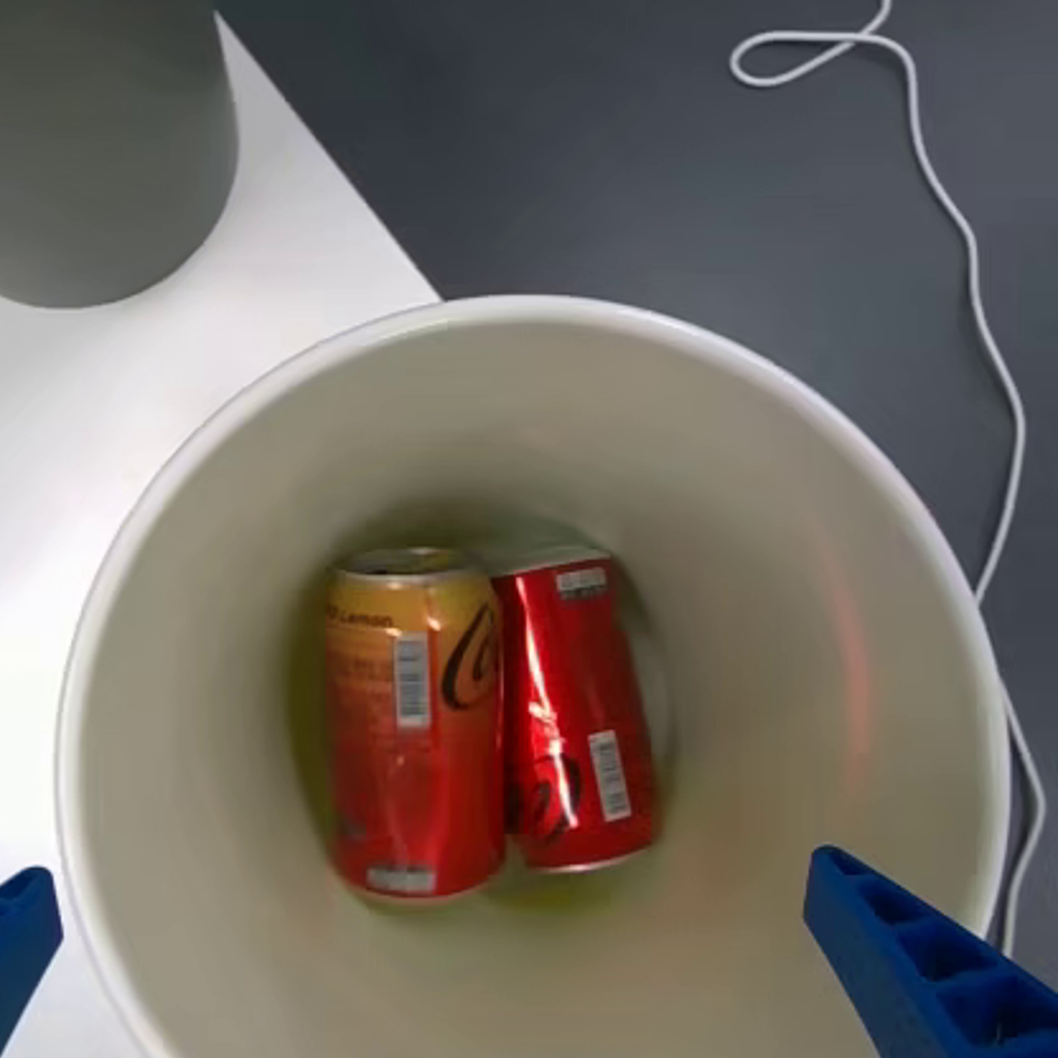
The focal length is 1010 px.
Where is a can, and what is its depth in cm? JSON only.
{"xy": [413, 733], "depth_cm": 33.6}
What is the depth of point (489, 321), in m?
0.246
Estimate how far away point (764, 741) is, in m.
0.333
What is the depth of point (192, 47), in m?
0.341
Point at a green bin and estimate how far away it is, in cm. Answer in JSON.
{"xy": [169, 1000], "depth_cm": 22.6}
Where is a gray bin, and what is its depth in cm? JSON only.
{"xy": [54, 158], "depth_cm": 32.0}
